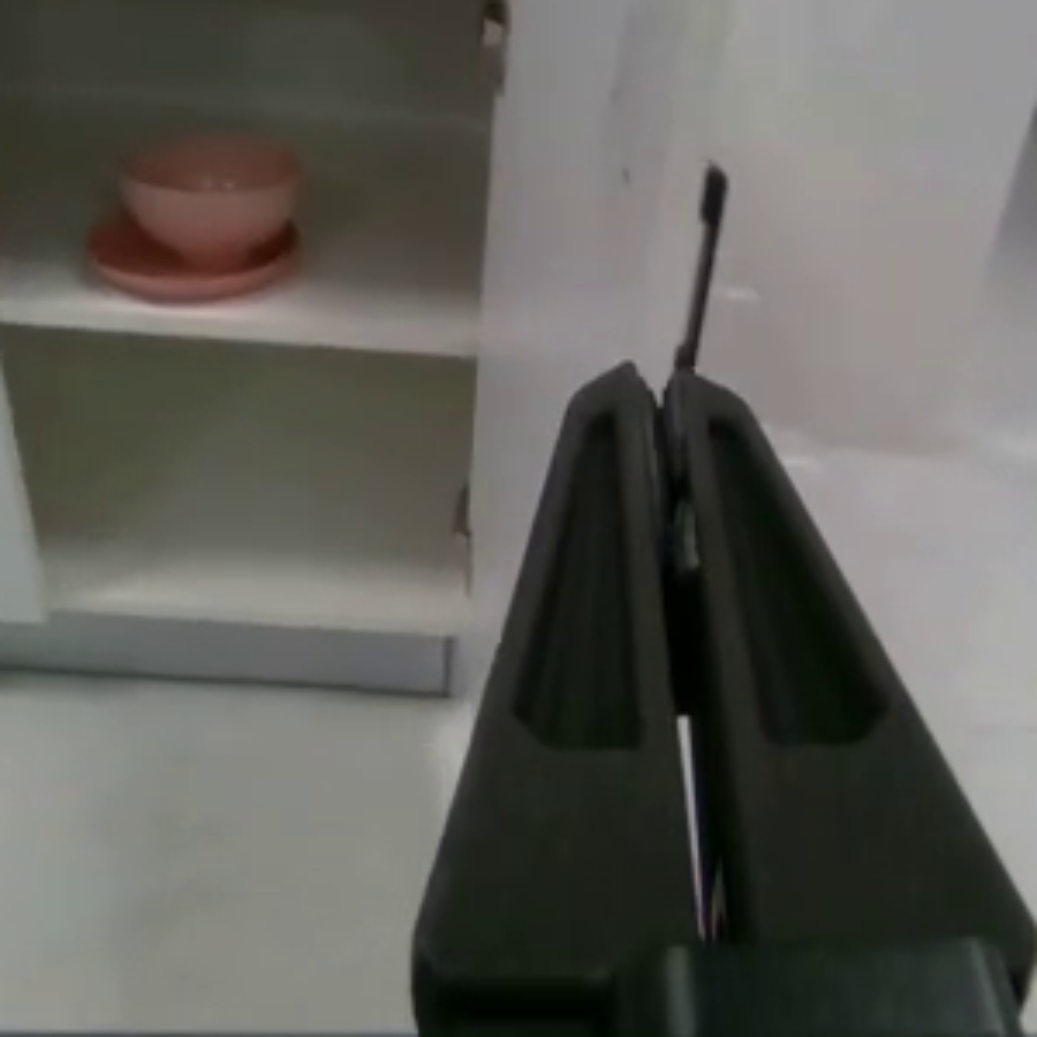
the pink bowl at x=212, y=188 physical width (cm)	13
